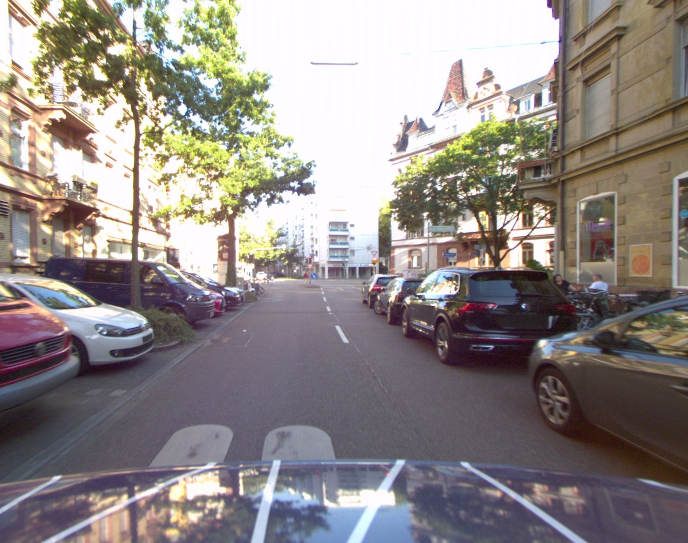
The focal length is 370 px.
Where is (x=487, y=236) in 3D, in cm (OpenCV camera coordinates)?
(1450, -363, 4252)

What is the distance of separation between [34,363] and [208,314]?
7.16m

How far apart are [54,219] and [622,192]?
20.1 meters

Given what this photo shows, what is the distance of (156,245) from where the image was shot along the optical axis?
977 inches

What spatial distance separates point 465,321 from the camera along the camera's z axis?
19.7ft

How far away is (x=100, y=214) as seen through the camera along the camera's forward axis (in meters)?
17.5

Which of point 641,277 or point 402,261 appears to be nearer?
point 641,277

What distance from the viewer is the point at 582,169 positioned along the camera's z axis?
13.4m

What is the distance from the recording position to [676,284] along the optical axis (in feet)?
35.4

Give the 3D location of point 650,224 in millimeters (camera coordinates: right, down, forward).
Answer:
(7846, -1220, 11443)

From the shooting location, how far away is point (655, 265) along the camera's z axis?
37.1 ft

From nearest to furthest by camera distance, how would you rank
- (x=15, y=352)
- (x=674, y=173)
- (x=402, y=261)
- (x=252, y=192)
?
(x=15, y=352) < (x=674, y=173) < (x=252, y=192) < (x=402, y=261)

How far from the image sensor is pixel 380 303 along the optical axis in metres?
14.0

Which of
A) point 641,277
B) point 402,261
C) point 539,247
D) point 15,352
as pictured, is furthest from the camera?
point 402,261

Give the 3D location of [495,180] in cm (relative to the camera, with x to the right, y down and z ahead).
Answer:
(1053, -660, 2940)

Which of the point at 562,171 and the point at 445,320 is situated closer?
the point at 445,320

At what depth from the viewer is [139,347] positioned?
5.37 metres

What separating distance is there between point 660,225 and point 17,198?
20430mm

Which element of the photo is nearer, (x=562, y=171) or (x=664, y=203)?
(x=664, y=203)

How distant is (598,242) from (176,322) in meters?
13.8

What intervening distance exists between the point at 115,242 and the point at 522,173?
20.1m

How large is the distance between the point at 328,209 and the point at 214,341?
70.9m

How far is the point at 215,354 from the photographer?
24.1 ft
